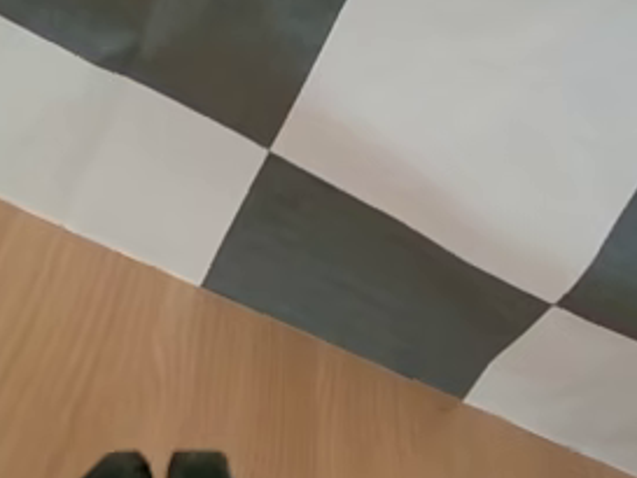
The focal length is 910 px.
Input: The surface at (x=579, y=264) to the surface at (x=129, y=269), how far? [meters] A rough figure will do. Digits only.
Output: 0.22
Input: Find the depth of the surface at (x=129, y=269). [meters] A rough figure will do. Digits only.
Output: 0.45
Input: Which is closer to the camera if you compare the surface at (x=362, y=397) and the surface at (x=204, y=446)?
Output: surface at (x=204, y=446)
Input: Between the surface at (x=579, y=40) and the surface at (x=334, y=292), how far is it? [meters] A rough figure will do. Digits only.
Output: 0.17
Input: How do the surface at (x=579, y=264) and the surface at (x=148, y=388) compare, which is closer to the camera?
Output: surface at (x=148, y=388)
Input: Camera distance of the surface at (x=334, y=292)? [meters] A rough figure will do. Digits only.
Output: 0.47
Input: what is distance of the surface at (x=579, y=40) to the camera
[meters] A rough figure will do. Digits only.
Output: 0.38
